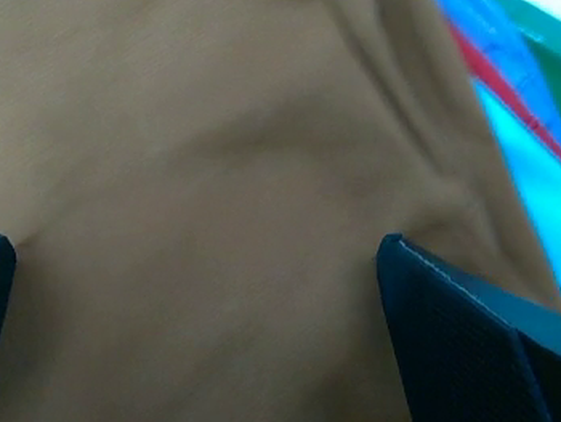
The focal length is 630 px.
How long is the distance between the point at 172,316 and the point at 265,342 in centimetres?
2.2

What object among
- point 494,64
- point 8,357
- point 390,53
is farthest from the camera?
point 494,64

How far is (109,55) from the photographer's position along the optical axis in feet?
0.496

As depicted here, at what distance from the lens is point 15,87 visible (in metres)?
0.148

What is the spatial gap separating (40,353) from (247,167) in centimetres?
6.6

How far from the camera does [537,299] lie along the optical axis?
0.159 meters

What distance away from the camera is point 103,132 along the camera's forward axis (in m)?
0.150

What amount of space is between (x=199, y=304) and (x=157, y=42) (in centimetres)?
6.5

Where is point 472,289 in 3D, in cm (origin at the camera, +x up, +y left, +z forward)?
(-1.3, -3.2, 11.2)

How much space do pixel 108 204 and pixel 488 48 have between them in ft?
0.439

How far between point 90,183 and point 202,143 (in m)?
0.029

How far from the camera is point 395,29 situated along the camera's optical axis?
0.170m

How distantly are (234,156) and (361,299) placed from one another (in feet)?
0.149

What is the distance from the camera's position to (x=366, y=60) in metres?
0.163

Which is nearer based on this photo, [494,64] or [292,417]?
[292,417]

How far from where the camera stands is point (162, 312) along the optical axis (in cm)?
14.6

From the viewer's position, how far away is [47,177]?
148 millimetres

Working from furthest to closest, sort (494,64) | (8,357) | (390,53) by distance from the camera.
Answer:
(494,64) > (390,53) > (8,357)

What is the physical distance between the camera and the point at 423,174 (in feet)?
0.519

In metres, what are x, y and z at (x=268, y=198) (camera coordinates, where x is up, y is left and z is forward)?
(0.003, 0.003, 0.154)

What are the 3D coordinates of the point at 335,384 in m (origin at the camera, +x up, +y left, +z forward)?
(-0.040, -0.012, 0.149)

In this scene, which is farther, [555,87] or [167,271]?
[555,87]

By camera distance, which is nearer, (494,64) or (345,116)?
(345,116)
